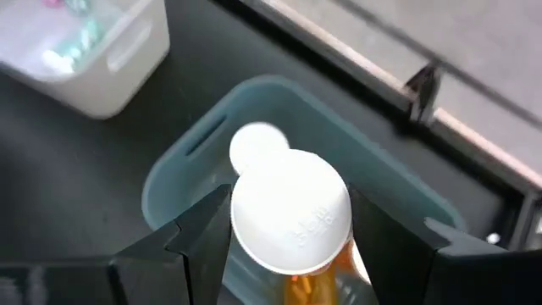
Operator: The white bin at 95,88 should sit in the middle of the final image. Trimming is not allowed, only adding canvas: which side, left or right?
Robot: left
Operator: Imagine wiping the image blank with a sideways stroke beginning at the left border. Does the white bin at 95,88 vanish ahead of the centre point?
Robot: yes
